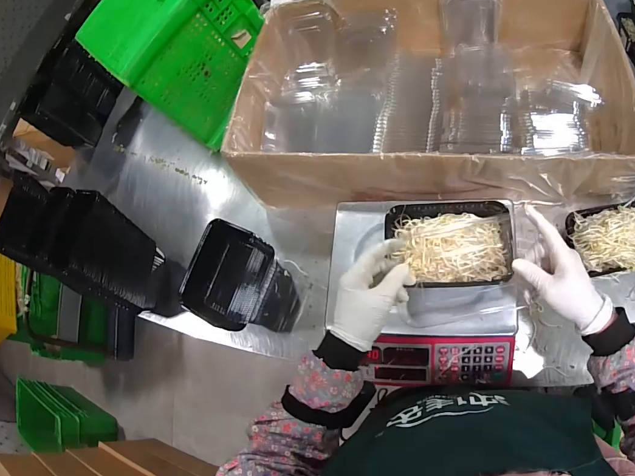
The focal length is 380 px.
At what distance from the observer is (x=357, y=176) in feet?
1.961

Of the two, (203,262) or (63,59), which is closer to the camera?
(203,262)

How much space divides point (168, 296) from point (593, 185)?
35.17 inches

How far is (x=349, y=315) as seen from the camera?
403 millimetres

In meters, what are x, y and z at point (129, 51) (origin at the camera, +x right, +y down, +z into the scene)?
(-0.399, -0.351, 0.620)

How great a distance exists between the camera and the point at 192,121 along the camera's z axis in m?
0.811

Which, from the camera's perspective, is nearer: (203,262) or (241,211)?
(203,262)

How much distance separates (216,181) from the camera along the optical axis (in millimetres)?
911

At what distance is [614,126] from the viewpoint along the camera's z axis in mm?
501

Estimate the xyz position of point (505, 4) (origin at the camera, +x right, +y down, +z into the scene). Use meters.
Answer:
(0.382, -0.487, 0.598)

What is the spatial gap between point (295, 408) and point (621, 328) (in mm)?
387

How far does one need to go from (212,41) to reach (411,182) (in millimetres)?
536

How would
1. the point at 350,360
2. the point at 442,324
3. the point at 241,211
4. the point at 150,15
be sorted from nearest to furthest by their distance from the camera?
1. the point at 350,360
2. the point at 442,324
3. the point at 150,15
4. the point at 241,211

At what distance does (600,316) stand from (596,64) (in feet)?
1.809

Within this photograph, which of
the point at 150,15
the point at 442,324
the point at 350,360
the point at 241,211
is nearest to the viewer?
the point at 350,360

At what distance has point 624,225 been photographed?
463mm

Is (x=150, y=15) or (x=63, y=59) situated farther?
(x=63, y=59)

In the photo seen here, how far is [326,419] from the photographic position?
391 mm

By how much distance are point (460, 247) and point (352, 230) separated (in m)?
0.188

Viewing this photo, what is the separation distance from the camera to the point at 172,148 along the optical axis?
1.001 m

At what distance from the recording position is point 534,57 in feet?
2.185

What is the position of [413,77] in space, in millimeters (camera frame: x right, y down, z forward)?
(229, -391, 834)

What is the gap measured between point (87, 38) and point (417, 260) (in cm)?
97.2
